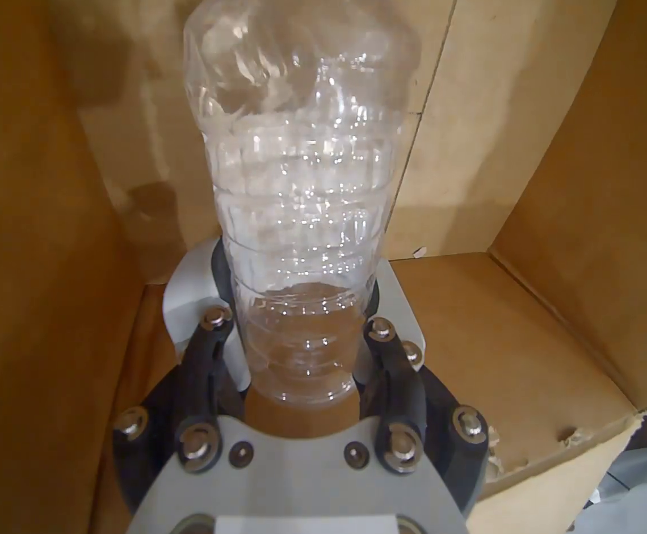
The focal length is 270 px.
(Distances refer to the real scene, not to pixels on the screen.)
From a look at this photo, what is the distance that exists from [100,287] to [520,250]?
0.971 ft

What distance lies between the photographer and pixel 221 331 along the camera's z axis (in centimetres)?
8.5

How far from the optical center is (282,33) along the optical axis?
62 millimetres

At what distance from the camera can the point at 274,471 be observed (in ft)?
0.18

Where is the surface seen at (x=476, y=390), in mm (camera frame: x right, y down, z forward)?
(85, 69, 154)

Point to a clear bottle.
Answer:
(300,159)

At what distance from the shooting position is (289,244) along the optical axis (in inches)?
3.42

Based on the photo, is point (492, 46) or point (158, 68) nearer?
point (158, 68)

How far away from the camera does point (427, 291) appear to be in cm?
21.0

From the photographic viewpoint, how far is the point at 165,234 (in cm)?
16.3

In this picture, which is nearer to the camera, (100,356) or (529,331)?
(100,356)

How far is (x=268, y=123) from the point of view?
7.1cm

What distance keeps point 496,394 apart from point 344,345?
10.8 centimetres

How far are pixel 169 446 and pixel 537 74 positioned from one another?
254mm

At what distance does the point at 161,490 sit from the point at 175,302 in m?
0.06

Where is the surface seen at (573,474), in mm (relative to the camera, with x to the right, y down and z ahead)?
(137, 113, 143)

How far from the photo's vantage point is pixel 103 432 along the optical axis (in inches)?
4.43
